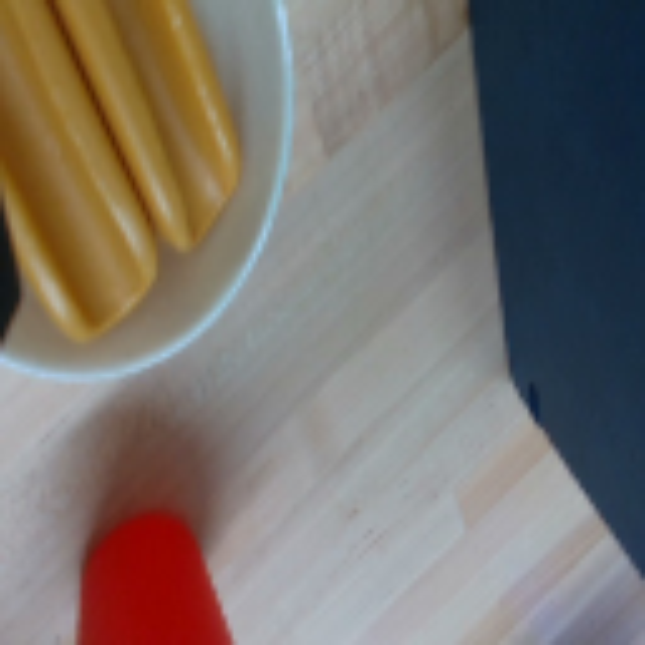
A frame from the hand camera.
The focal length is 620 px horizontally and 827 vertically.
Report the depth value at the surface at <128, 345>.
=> 7.0 inches.
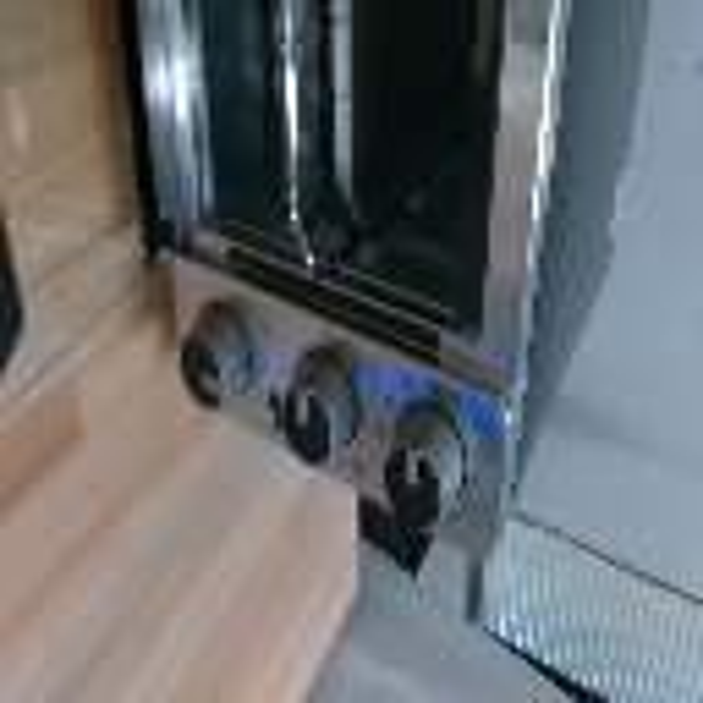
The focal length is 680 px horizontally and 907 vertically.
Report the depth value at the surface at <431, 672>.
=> 30.9 inches.
